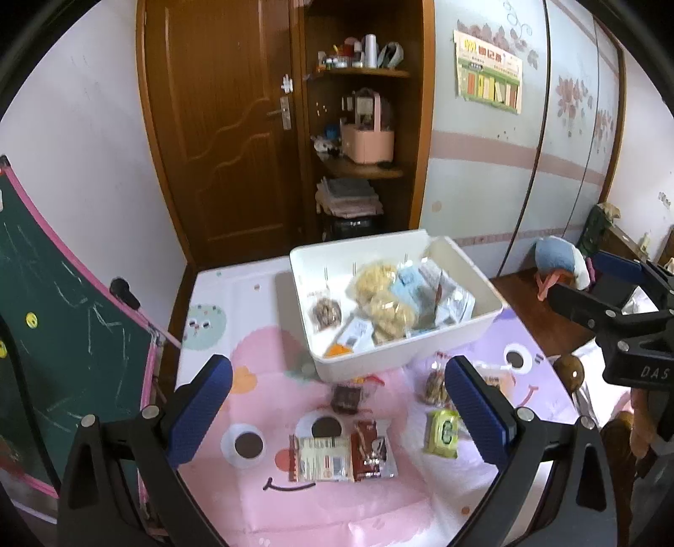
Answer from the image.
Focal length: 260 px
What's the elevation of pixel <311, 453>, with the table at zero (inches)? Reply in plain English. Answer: Its height is 0.6 inches.
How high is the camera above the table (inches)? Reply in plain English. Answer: It's 14.2 inches up.
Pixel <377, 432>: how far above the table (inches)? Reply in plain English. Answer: It's 0.7 inches up.
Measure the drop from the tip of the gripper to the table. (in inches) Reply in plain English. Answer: The drop is 9.7 inches.
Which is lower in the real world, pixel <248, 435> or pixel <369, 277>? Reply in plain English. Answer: Pixel <248, 435> is lower.
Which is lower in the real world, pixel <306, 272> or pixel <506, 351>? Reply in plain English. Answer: It's pixel <506, 351>.
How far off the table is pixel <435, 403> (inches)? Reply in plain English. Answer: Its height is 0.6 inches.
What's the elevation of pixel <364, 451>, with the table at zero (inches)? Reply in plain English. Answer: It's 0.8 inches up.
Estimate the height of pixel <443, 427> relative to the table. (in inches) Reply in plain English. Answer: It's 0.7 inches up.
